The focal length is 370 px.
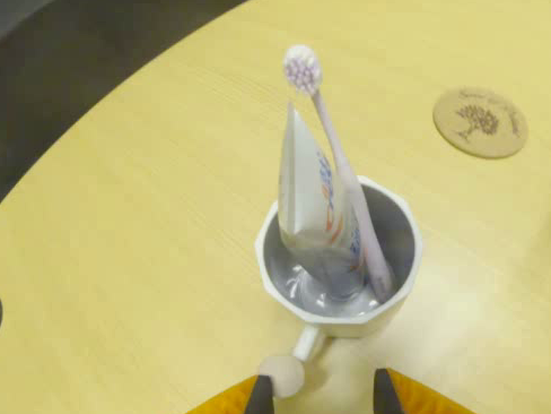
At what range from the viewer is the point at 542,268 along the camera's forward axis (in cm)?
22.8

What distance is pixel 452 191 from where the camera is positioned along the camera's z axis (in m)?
0.28

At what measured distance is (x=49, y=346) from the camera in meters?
0.30

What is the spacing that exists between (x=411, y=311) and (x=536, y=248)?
0.406 feet

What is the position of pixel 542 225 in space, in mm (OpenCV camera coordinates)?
(223, 15, 243)

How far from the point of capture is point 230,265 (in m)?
0.30

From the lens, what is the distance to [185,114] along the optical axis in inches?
15.55

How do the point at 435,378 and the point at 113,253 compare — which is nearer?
the point at 435,378

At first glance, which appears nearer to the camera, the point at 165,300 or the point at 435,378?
the point at 435,378

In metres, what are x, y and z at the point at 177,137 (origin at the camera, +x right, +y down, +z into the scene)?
(-0.108, -0.087, 0.382)

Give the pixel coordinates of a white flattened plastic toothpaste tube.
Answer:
(308, 192)

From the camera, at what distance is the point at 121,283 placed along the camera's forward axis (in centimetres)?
31.3

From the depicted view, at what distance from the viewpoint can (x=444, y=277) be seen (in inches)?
9.80

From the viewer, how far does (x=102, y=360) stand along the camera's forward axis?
281mm

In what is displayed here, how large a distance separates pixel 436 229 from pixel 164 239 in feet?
0.79

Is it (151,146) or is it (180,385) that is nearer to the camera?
(180,385)

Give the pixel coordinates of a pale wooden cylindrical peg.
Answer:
[282, 373]

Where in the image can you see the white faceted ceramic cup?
[339, 279]

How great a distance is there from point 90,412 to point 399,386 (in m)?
0.30
